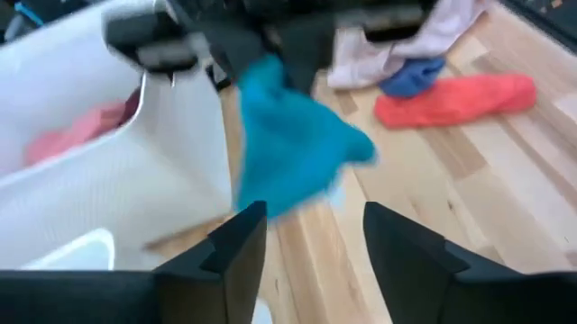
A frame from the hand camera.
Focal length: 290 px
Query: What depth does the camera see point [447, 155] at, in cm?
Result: ~33.1 cm
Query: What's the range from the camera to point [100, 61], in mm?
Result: ~457 mm
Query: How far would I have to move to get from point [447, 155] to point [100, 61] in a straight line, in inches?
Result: ~20.4 in
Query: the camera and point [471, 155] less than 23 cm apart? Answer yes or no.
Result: No
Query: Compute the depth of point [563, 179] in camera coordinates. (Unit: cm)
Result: ~27.2 cm
